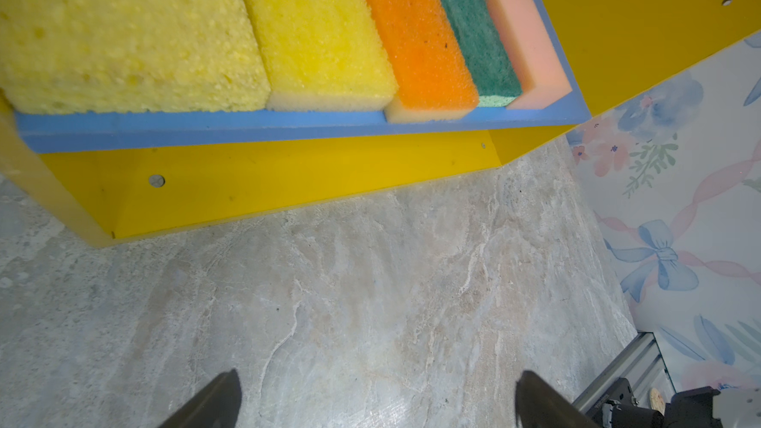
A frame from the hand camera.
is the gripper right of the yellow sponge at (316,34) Yep
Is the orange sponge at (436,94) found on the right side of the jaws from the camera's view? Yep
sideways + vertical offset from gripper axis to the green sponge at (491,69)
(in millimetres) 90 mm right and 87 mm up
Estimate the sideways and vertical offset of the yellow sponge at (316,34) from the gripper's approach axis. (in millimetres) 27 mm left and 101 mm up
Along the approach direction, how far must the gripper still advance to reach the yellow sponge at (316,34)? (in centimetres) 10.0 cm
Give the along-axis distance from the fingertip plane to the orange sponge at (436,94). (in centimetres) 12.7 cm
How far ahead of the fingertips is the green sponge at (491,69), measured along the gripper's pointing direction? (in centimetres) 18.2 cm
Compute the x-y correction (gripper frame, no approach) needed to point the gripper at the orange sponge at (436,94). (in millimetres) 39 mm right and 74 mm up
